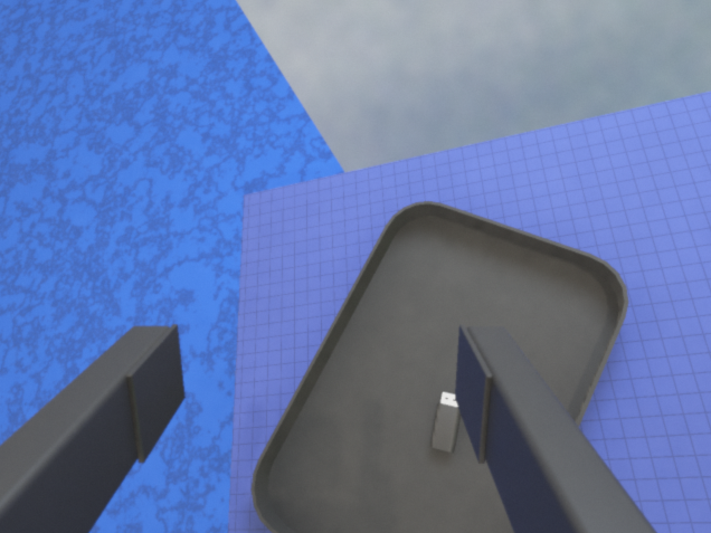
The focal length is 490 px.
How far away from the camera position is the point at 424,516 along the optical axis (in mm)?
371

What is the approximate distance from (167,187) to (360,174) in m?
1.549

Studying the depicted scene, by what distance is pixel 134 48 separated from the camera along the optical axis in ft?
7.331

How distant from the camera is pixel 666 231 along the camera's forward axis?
39.1 cm

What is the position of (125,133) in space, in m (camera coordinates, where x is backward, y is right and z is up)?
(-2.045, -0.955, 0.553)

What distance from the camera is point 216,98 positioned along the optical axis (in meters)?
1.947

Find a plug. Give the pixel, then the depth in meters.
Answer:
(446, 424), 0.380 meters

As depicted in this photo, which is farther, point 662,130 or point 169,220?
point 169,220

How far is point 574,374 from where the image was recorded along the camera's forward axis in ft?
1.224

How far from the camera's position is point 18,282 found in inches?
75.98

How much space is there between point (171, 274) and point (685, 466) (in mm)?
1621

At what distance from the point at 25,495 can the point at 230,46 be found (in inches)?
87.49

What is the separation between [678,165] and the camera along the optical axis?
0.407 m

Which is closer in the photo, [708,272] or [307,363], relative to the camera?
[708,272]

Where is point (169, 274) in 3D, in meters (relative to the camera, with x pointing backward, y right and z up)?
(-1.707, -0.646, -0.027)

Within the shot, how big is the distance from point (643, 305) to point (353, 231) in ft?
0.832

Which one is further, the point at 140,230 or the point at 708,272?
the point at 140,230

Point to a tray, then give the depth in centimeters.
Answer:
(406, 363), 41.6 centimeters

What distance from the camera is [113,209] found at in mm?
1907
